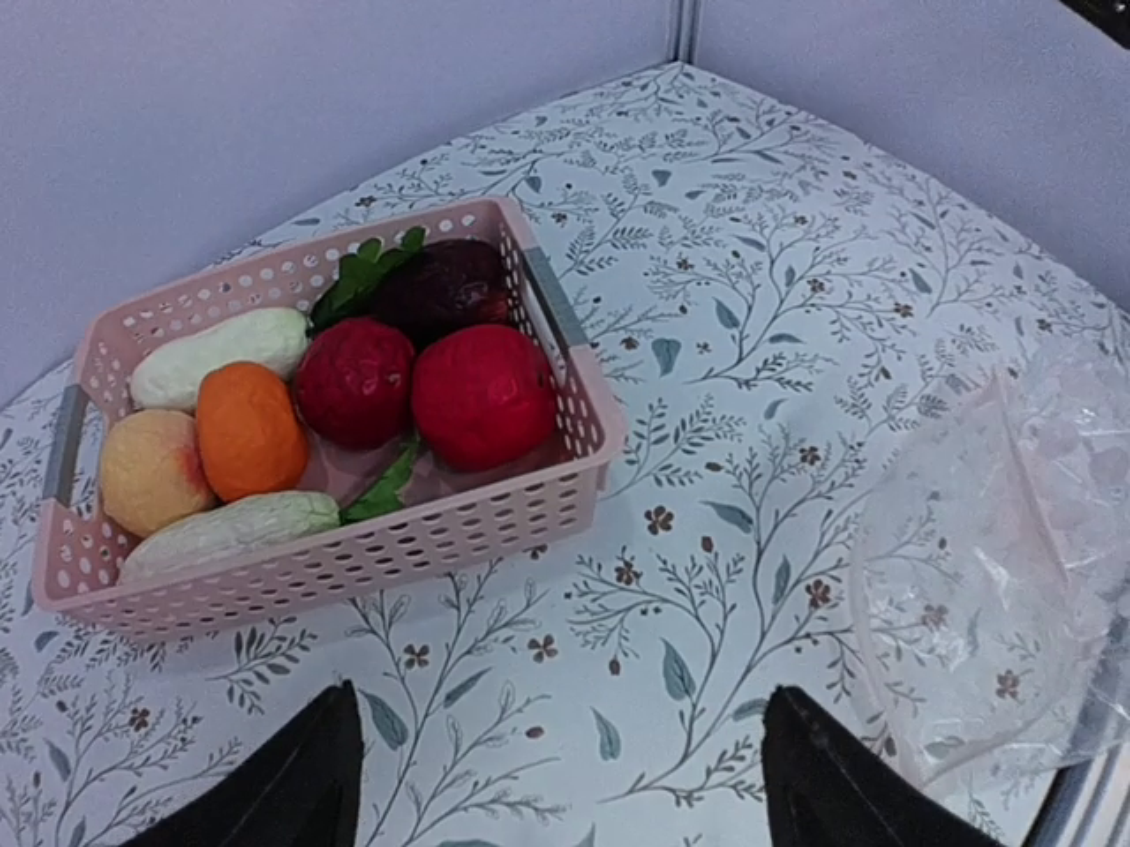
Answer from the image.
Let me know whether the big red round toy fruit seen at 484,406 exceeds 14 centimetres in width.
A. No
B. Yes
A.
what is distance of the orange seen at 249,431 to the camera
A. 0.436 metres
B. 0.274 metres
B.
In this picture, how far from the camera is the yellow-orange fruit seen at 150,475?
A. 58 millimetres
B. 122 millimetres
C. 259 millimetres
C.
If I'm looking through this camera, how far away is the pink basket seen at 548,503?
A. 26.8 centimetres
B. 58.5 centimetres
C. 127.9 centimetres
A.
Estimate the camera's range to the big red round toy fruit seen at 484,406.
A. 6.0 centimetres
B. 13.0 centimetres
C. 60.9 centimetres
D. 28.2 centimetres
D.
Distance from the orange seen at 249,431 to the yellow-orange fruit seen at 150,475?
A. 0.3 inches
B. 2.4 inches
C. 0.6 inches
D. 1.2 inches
B.
